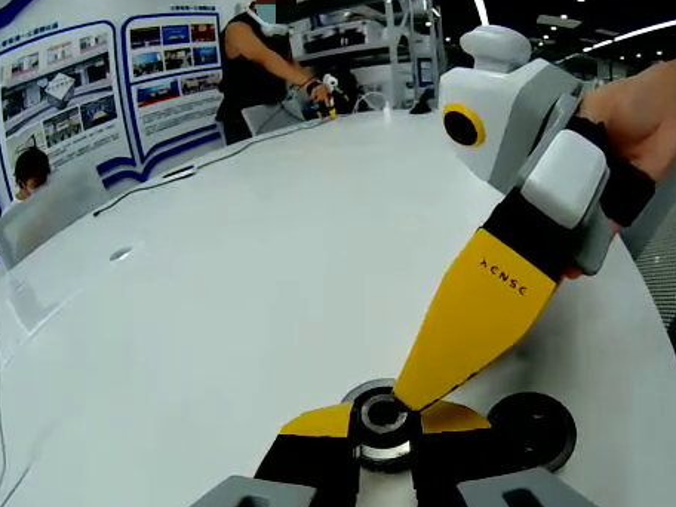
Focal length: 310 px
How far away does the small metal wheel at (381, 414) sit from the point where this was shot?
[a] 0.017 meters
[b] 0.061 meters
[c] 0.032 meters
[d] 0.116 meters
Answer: d
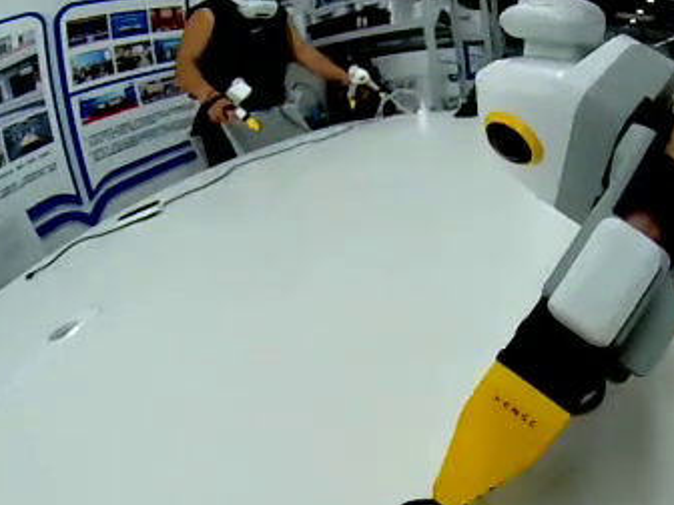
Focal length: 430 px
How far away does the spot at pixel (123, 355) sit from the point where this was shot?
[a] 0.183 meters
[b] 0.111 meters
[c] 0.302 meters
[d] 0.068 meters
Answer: c
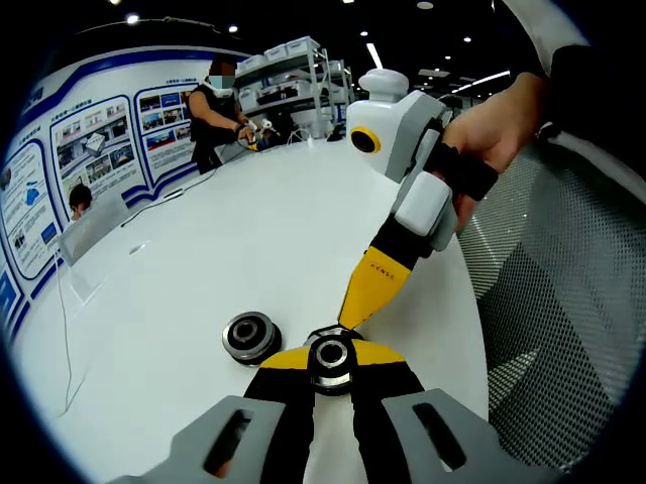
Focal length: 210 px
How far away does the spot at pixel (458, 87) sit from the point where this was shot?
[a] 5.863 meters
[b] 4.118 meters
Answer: b
